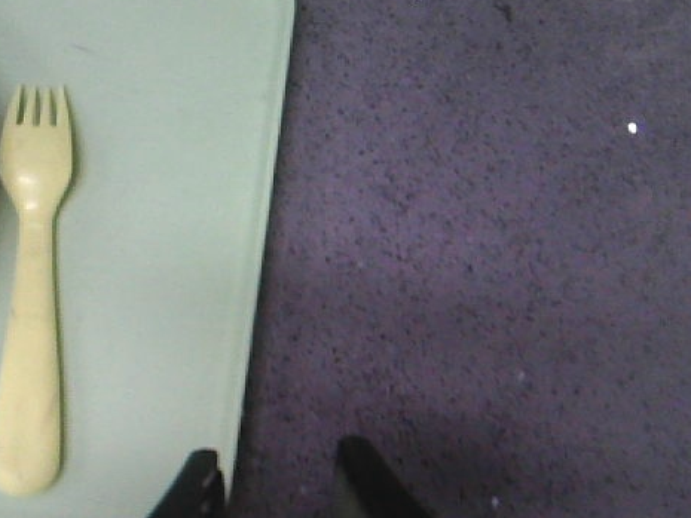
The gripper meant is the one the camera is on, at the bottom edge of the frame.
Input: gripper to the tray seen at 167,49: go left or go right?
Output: Left
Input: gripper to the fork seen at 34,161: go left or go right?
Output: Left
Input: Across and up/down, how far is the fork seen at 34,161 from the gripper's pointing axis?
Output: Left 94mm, up 23mm
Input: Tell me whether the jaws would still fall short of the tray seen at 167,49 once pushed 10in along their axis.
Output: No
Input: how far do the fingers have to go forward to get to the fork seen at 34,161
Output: About 178mm
